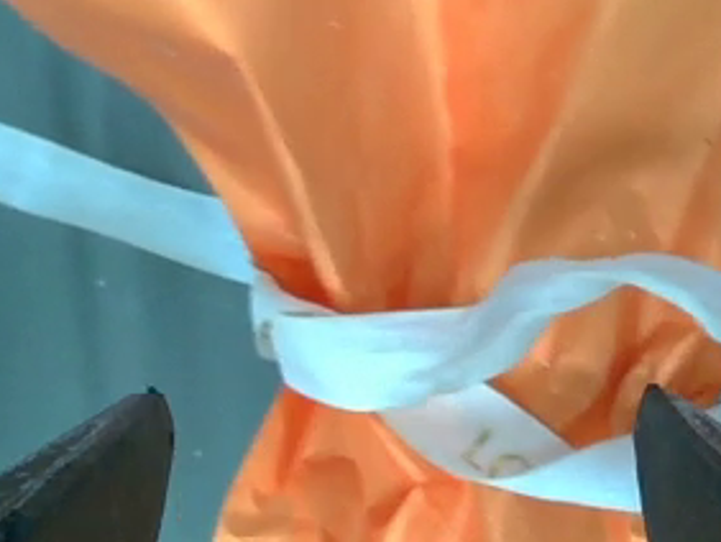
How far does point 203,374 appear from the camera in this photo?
35.3cm

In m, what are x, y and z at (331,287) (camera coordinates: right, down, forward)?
(-0.007, 0.004, 0.256)

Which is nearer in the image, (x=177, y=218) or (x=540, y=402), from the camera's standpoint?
(x=540, y=402)

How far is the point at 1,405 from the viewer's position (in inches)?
15.92

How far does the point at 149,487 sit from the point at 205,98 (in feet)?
0.443

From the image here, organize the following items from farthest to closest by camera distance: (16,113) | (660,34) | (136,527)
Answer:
(16,113)
(660,34)
(136,527)

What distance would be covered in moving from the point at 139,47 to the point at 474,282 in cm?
10.5

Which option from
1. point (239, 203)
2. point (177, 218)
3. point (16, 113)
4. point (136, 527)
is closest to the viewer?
point (136, 527)

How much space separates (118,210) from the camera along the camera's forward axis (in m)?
0.364

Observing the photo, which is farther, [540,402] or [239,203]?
[239,203]

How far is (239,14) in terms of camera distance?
9.42 inches

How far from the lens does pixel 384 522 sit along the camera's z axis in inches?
10.93

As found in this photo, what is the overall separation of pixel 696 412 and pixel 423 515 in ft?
0.498

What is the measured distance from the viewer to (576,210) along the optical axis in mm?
227

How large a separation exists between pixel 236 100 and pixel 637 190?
0.324ft

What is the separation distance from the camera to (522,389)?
9.32 inches

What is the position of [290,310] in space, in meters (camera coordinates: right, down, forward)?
(-0.018, 0.010, 0.259)

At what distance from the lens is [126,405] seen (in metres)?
0.135

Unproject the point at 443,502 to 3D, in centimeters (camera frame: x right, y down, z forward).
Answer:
(2.2, 6.2, 26.6)

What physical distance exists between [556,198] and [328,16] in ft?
0.239

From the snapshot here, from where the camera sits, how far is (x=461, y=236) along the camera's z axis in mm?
249

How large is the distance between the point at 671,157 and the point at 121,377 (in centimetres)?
22.9
